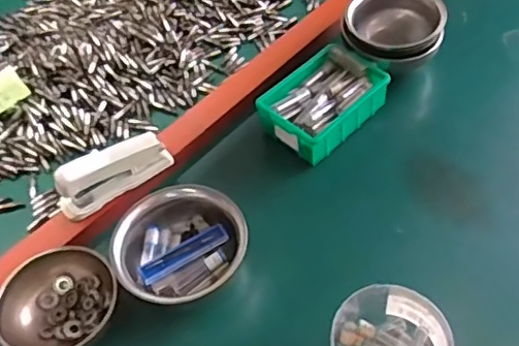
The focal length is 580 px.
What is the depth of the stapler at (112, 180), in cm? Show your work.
Opposite edges: (58, 205), (163, 145)
True size ≈ 13.4 cm
Apparent size = √((163 - 58)² + (205 - 145)²) = 121 px
Distance from the camera = focal length · true size / apparent size = 580 · 13.4 / 121 = 64.2 cm
